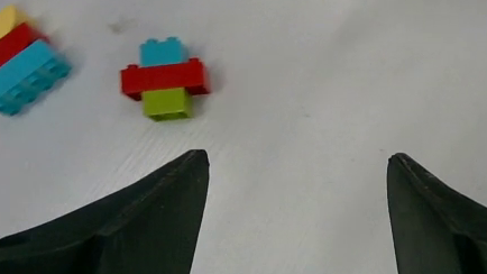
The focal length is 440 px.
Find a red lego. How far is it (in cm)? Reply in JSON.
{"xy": [189, 75], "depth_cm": 33.6}
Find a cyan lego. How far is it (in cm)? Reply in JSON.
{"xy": [37, 67], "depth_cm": 33.0}
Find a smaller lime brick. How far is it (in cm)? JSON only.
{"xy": [164, 104], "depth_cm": 33.1}
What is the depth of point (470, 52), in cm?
38.7
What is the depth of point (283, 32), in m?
0.380
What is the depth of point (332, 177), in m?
0.359
